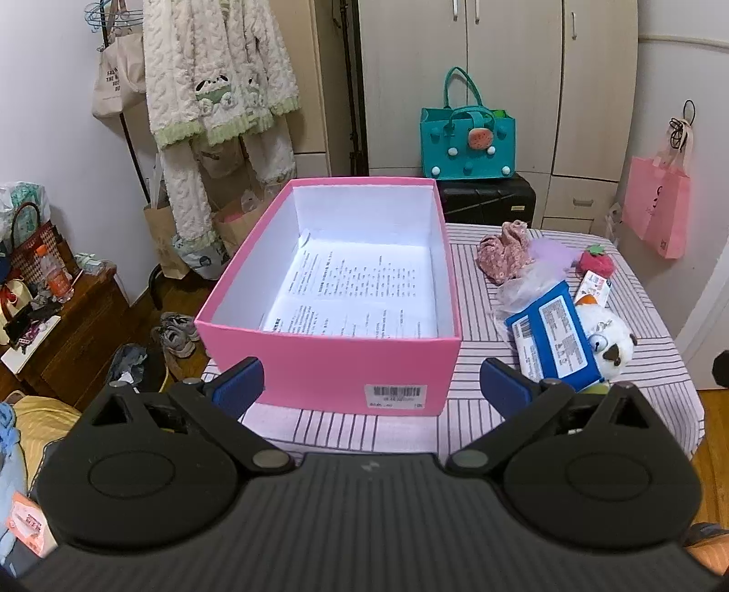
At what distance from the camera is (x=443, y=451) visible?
259 mm

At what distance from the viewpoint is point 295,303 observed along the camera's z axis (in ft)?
1.366

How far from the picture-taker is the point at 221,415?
0.078 meters

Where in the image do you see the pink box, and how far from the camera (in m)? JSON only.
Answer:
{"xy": [328, 364], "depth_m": 0.246}

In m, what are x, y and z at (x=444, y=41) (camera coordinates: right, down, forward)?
(0.246, -0.770, 0.875)

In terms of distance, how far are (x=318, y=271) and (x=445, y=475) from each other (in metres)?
0.421

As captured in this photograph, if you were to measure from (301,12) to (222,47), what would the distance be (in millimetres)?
394

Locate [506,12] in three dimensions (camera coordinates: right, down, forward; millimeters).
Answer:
(452, -870, 775)

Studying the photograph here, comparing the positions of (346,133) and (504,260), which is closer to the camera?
(504,260)

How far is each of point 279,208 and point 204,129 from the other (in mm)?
587

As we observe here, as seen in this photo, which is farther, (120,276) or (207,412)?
(120,276)

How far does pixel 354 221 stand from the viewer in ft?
1.598

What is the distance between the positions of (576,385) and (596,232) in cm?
126.0

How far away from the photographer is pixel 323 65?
1.077 m

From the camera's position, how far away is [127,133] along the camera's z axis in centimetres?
105.6

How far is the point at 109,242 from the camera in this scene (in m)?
1.096

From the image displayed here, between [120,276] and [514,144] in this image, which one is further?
[120,276]

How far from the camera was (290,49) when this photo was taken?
3.306 feet
